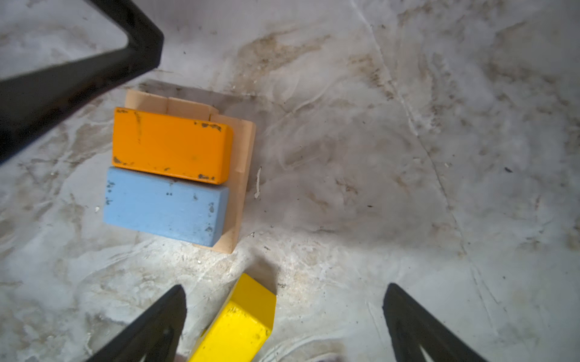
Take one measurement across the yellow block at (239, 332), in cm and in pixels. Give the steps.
True size ≈ 2.9 cm
Edge pixels: (216, 317), (261, 346)
Size in pixels = sqrt((261 - 216)^2 + (346 - 317)^2) = 54 px
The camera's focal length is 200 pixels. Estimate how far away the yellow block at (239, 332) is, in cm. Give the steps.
Depth = focal length * true size / size in pixels = 200 * 2.9 / 54 = 10.7 cm
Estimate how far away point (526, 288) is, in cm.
13.5
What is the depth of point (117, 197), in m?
0.107
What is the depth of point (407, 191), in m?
0.131
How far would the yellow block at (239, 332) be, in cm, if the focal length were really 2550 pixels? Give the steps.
Depth = focal length * true size / size in pixels = 2550 * 2.9 / 54 = 136.9 cm
